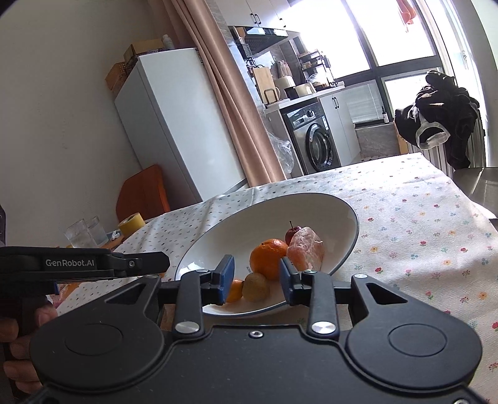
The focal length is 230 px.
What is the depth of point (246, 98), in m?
1.255
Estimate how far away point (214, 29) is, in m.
1.098
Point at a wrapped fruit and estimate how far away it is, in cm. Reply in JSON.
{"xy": [307, 249], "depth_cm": 20.2}
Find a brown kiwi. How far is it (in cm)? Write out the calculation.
Position in the image: (256, 286)
Opposite edges: (242, 287), (270, 287)
Size in the image = 270 - 242 = 28 px
Actual size ≈ 2.6 cm
Distance = focal length × actual size / size in the image = 230 × 2.6 / 28 = 21.4 cm
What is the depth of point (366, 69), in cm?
210.2
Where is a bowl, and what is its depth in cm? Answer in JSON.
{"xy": [311, 208], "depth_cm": 28.9}
